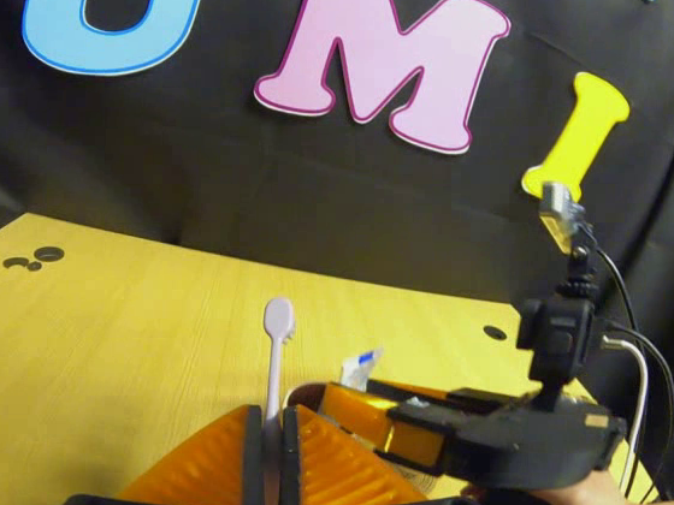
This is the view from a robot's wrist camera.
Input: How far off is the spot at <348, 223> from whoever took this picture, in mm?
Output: The depth is 641mm.
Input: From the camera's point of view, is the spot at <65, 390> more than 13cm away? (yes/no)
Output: Yes
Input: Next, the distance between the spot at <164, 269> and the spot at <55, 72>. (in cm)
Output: It comes to 40.1cm.
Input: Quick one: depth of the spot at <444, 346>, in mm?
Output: Approximately 598mm.
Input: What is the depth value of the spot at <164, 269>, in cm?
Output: Around 56.2cm.
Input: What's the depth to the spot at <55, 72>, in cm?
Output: About 39.9cm from the camera.
